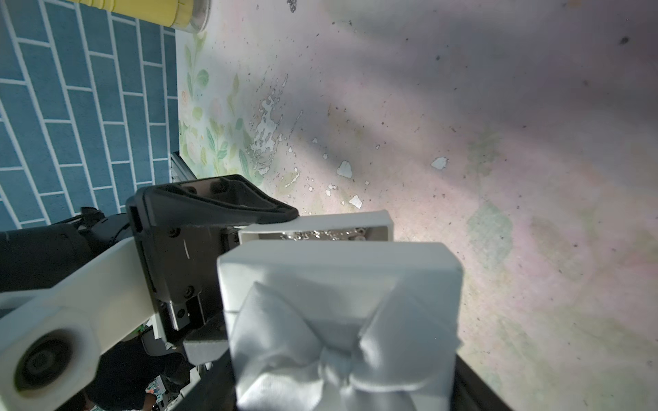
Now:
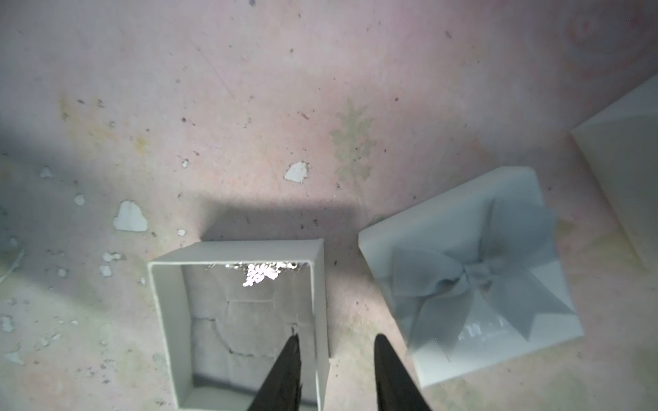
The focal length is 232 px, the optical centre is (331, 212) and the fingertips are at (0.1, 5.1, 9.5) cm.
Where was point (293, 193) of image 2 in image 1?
[434, 175]
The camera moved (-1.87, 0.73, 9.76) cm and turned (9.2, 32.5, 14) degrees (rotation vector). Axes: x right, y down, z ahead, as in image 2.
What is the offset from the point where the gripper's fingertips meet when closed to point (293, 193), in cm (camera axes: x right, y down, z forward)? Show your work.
In image 1: (434, 175)
Lens distortion: small, but non-square pixels can throw off triangulation
Depth by eye ~ 12.1 cm
Right of the camera = (x - centre x) * depth / focal length = (293 - 331) * 12.1 / 232 = -2.0 cm
Down from the camera = (y - centre y) * depth / focal length = (193 - 212) * 12.1 / 232 = -1.0 cm
Offset = (right, down, depth) - fingertips = (-2.0, -1.0, 12.1) - (0.1, 5.1, 9.5) = (-2.1, -6.1, 2.6) cm
Would closing now pinch that exact spot? no
